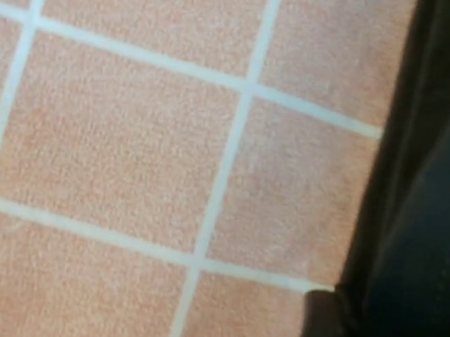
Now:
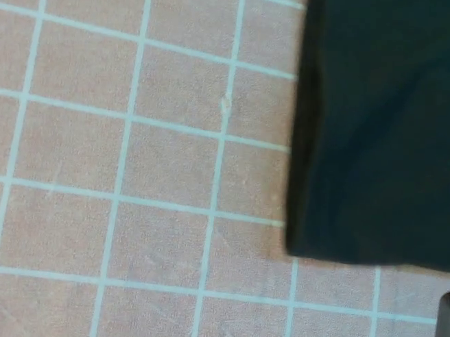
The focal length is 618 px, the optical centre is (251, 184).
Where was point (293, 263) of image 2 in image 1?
out of view
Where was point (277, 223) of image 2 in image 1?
out of view
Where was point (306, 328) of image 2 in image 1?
out of view
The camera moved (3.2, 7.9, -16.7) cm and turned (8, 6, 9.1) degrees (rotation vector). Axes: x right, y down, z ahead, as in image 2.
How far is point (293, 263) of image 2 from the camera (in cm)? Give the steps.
Match in image 1: out of view, so can't triangulate
Depth ≈ 32.5 cm
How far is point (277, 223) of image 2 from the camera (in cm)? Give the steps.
Match in image 1: out of view, so can't triangulate
Depth ≈ 32.4 cm
